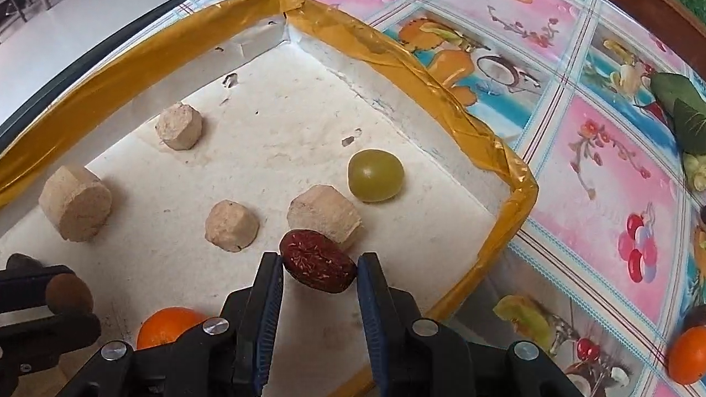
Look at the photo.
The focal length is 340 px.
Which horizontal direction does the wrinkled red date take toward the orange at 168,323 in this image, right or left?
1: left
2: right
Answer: 1
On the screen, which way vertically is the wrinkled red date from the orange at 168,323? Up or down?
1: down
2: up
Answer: 2
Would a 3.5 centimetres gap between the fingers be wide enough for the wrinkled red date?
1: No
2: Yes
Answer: 2
